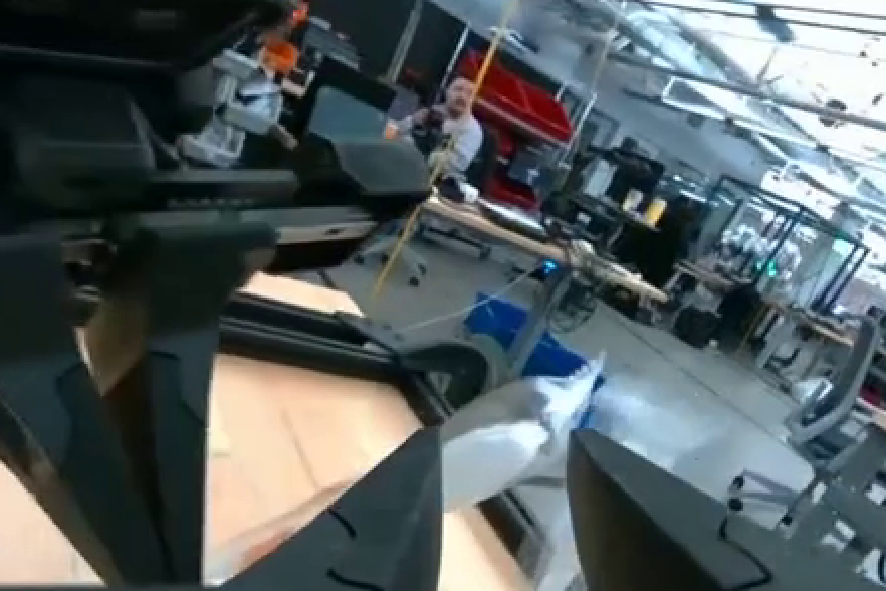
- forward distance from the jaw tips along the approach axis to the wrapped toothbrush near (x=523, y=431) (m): 0.027
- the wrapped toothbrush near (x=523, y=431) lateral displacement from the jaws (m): right by 0.007
